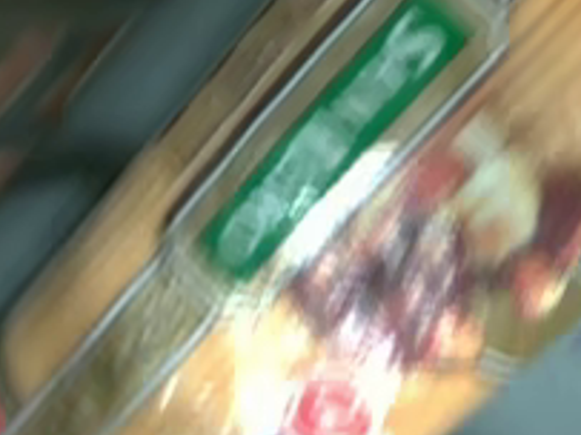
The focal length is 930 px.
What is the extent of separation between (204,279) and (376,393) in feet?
0.13

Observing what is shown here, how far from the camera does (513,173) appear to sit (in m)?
0.16

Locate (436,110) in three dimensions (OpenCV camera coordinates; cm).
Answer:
(2.6, -1.9, 16.1)

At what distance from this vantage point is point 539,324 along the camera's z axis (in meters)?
0.18

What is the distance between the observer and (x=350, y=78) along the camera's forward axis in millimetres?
165

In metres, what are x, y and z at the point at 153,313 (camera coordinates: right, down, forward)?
(-0.026, 0.018, 0.190)

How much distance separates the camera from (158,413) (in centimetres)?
19.5

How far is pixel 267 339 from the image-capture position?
0.605 feet

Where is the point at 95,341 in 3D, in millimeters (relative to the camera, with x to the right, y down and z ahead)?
(-38, 24, 197)

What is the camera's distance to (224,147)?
178 millimetres

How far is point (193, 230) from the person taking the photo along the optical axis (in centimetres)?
18.3

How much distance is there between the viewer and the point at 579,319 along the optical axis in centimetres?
18.1

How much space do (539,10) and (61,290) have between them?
11.3 centimetres

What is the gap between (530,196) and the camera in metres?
0.16

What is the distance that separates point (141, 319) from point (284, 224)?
3.7cm
